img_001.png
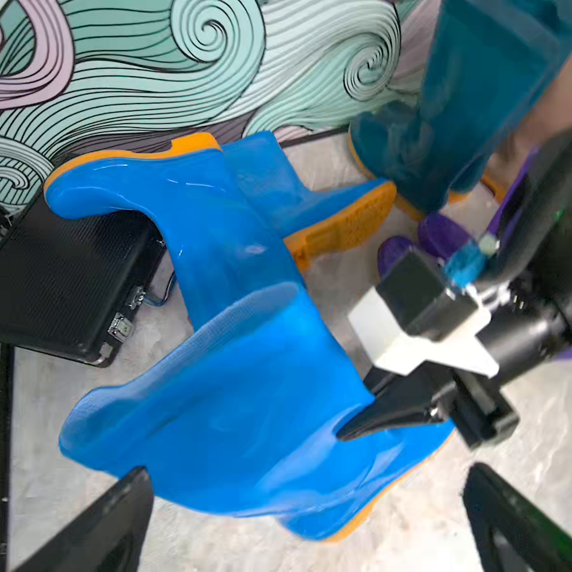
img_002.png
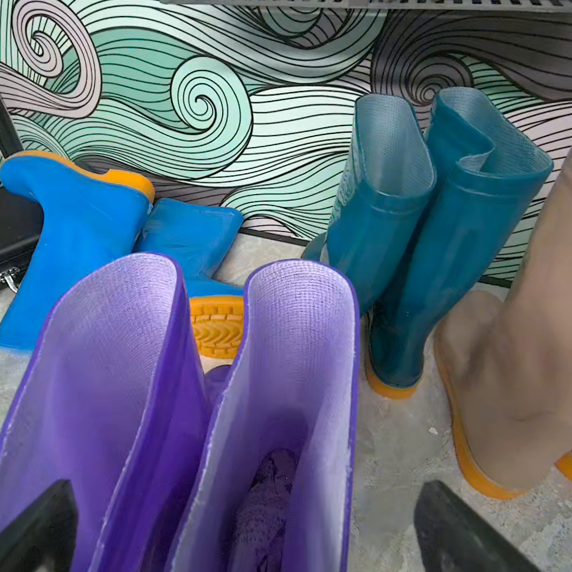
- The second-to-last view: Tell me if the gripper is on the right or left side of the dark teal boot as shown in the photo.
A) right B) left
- B
